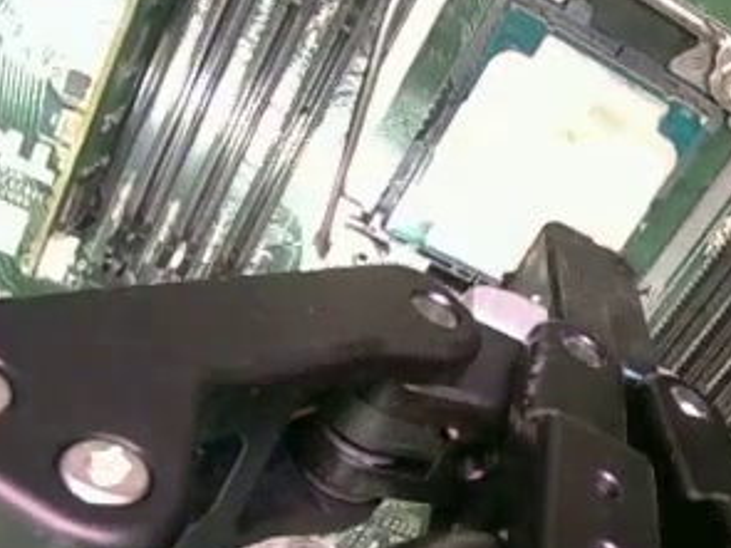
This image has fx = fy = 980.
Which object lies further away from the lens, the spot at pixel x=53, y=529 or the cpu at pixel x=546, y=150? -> That would be the cpu at pixel x=546, y=150.
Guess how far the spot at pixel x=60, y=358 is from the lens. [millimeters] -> 80 mm from the camera.
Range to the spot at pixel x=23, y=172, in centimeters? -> Depth: 21.6 cm.
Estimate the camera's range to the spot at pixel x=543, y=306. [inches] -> Approximately 5.6 in.
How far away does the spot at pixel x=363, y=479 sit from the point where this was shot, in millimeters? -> 107 mm, roughly.
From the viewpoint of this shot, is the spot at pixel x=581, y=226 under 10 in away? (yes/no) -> Yes.
